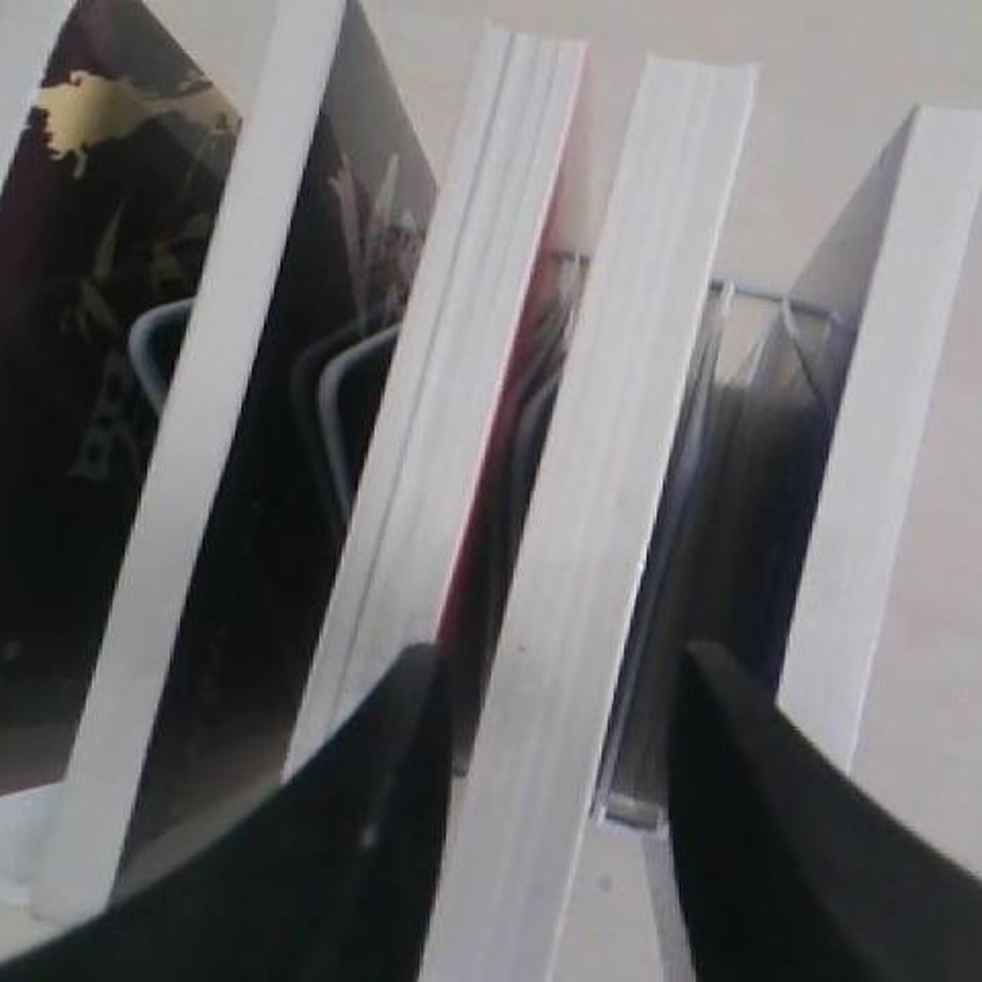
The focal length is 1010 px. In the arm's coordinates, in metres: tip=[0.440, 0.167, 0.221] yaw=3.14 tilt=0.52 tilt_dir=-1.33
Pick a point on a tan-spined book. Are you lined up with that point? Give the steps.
Tan-spined book: pixel (606, 514)
Spot straight below the gripper: (583, 700)
Offset right in the image ≈ 0.003 m
Offset up in the image ≈ 0.025 m
Image right, in the arm's axes = (cos(yaw), sin(yaw)) = (cos(3.14), sin(3.14)) = (-1.000, 0.002)
Image up, in the arm's axes = (-sin(yaw), cos(yaw)) = (-0.002, -1.000)
Move = offset right × image right + offset up × image up = 0.003 × (-1.000, 0.002) + 0.025 × (-0.002, -1.000) = (-0.003, -0.025) m
Goal = tip + move = (0.440, 0.167) + (-0.003, -0.025) = (0.437, 0.142) m
Length of the move = √((-0.003)² + (-0.025)²) = 0.025 m
Lined up (within 0.02 m)? 0.025 ≥ 0.02, so no
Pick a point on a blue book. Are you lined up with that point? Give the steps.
Blue book: pixel (890, 408)
Spot straight below the gripper: (583, 700)
Offset right in the image ≈ 0.043 m
Offset up in the image ≈ 0.041 m
Image right, in the arm's axes = (cos(yaw), sin(yaw)) = (cos(3.14), sin(3.14)) = (-1.000, 0.002)
Image up, in the arm's axes = (-sin(yaw), cos(yaw)) = (-0.002, -1.000)
Move = offset right × image right + offset up × image up = 0.043 × (-1.000, 0.002) + 0.041 × (-0.002, -1.000) = (-0.043, -0.041) m
Goal = tip + move = (0.440, 0.167) + (-0.043, -0.041) = (0.397, 0.126) m
Length of the move = √((-0.043)² + (-0.041)²) = 0.059 m
Lined up (within 0.02 m)? 0.059 ≥ 0.02, so no
